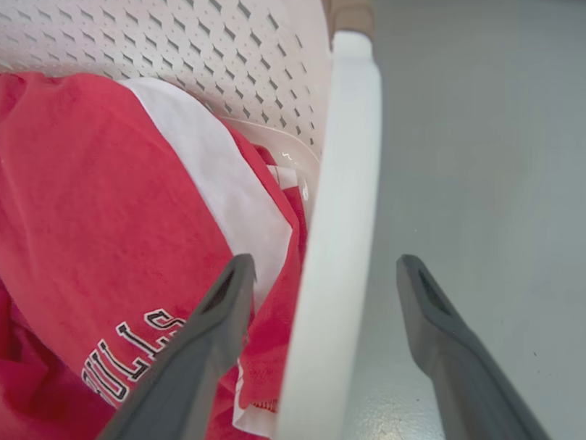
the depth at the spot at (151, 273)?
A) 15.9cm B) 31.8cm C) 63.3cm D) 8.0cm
A) 15.9cm
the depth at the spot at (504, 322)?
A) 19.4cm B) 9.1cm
A) 19.4cm
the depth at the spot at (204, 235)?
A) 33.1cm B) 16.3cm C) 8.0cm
B) 16.3cm
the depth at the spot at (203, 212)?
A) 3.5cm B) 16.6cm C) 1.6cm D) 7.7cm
B) 16.6cm
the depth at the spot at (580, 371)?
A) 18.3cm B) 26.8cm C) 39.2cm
A) 18.3cm
